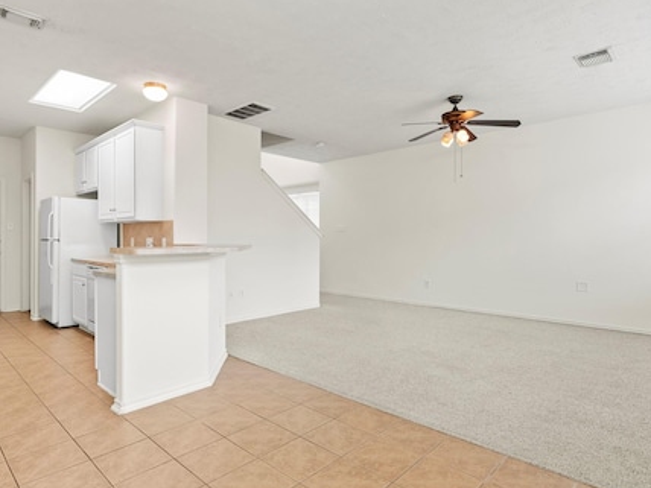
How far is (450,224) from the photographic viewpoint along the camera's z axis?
6.71 meters

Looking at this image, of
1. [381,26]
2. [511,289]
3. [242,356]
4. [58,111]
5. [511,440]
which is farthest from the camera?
[511,289]

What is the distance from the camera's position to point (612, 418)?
269 cm

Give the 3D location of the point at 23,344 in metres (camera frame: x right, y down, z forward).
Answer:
(-3.28, 1.09, 4.13)

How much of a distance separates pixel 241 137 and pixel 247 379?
353cm

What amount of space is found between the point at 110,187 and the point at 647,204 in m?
6.52

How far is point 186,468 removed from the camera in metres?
1.97

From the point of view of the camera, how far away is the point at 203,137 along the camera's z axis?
4.69 metres

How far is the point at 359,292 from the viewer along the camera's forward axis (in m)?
8.03

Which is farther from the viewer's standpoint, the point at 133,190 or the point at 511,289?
the point at 511,289

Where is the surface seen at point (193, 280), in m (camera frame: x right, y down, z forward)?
(-1.00, 0.27, 2.94)

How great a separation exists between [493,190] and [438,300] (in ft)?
6.52

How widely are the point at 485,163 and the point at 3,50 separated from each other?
19.8 ft

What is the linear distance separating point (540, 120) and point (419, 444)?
16.4 ft

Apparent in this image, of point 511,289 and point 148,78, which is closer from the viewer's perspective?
point 148,78

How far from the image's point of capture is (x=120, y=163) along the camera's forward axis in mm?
4595

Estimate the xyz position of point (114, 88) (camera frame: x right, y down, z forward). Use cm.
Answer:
(-225, -165, 411)

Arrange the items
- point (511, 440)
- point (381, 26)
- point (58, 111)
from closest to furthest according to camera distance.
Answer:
point (511, 440), point (381, 26), point (58, 111)

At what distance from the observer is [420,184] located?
23.2 ft

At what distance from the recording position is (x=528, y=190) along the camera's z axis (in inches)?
233

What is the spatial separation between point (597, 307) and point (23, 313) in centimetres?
808

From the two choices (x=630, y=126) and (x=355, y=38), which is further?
(x=630, y=126)

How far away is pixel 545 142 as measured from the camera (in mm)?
5745
